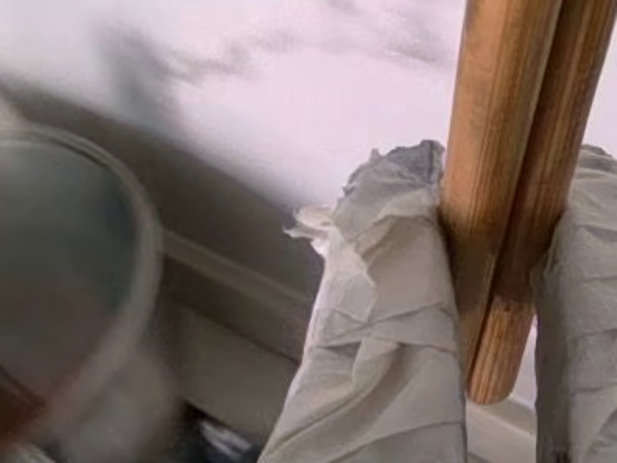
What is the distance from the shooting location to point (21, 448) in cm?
42.2

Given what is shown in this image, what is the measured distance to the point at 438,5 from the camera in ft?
1.25

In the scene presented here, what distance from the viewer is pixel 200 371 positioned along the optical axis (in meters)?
0.61

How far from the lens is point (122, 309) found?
1.594ft

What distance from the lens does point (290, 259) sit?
56.2cm

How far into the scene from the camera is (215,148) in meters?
0.54

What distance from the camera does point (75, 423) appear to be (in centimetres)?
44.6

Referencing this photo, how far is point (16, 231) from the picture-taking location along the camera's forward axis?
55.0 centimetres

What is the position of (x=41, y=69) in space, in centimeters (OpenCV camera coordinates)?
(-15.4, -9.5, 60.5)

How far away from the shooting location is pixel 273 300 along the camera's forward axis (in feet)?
1.95
